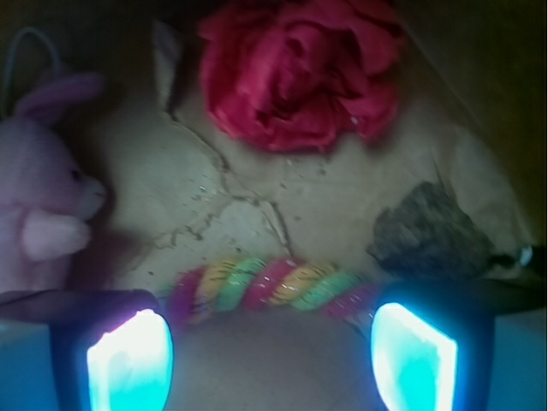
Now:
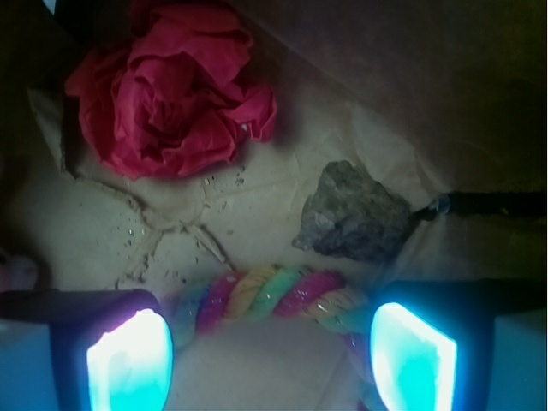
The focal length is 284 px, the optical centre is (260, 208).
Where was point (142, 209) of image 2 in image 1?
[225, 170]
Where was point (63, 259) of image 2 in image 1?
[131, 194]
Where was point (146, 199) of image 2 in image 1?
[230, 162]
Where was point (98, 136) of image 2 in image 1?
[214, 86]
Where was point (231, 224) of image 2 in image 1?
[301, 211]
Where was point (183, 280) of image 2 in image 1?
[238, 249]
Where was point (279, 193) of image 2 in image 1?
[357, 195]
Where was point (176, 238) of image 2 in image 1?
[244, 207]
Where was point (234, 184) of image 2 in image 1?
[315, 173]
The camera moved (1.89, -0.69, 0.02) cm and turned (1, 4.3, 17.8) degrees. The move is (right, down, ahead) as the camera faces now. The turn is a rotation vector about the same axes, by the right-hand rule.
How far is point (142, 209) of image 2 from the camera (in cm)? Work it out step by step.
Same point in image 1: (225, 170)
Lens distortion: small
Without the rotation = (225, 170) rotated by (-1, -4.3, -17.8) degrees = (194, 190)
Parallax in x = 194 − 142 = 52 px
Pixels from centre = 194 − 260 = -66 px
Depth = (focal length × move right − pixels from centre × move ahead) ÷ parallax = (284 × 1.89 − (-66) × 0.02) ÷ 52 = (536.76 − (-1.32)) ÷ 52 = 538.08 ÷ 52 = 10.3 cm
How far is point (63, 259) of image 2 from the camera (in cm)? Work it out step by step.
Same point in image 1: (131, 194)
Lens distortion: too large to triangulate
Estimated depth ≈ 10.8 cm
